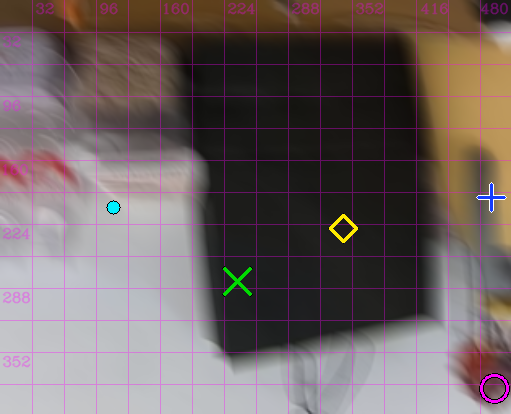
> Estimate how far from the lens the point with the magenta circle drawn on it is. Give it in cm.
42.6
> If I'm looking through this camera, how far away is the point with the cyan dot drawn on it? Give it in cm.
55.0
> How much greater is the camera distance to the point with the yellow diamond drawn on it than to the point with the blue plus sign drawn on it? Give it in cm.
13.6
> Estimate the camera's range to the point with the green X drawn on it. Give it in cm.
45.3
